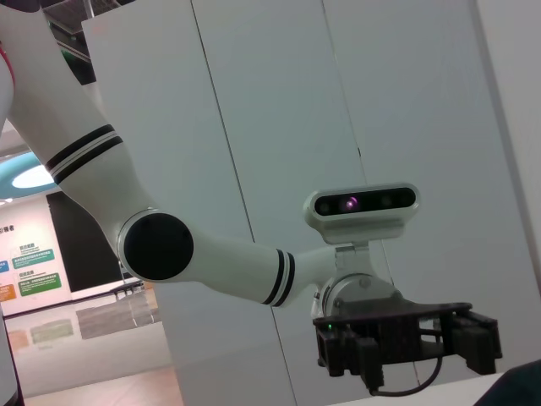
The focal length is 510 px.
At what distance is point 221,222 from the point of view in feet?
5.696

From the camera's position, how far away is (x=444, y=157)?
1.644 m

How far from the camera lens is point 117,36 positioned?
1760 mm

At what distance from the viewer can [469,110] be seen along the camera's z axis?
1.629 m

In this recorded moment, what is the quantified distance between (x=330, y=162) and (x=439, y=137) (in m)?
0.354

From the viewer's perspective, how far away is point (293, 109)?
1.701 m

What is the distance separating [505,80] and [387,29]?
0.394 metres

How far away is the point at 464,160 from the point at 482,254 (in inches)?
11.90

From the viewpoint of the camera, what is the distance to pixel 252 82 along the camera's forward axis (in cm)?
171.4

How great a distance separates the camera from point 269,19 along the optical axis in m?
1.686

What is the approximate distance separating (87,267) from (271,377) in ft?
13.830

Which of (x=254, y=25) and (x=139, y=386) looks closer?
(x=254, y=25)

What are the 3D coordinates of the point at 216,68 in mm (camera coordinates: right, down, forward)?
(-200, -458, 1725)

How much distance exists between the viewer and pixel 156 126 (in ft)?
5.783

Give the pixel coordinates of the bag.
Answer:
(524, 388)

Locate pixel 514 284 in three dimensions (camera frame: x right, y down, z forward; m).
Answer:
(0.745, 0.249, 1.618)
